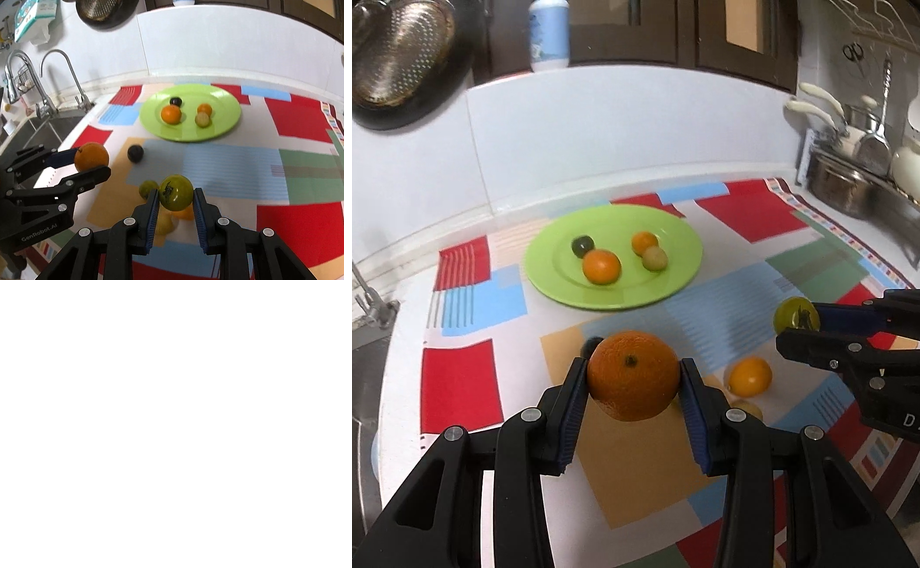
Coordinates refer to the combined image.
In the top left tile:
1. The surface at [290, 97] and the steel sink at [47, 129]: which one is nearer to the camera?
the surface at [290, 97]
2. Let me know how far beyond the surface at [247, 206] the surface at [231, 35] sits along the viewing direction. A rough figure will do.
13 centimeters
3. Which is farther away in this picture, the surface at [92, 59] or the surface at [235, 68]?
the surface at [92, 59]
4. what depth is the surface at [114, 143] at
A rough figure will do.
30 centimeters
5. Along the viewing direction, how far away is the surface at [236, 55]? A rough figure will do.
34 centimeters
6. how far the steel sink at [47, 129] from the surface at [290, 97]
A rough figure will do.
90 centimeters
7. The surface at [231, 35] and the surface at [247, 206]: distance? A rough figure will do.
38 centimeters
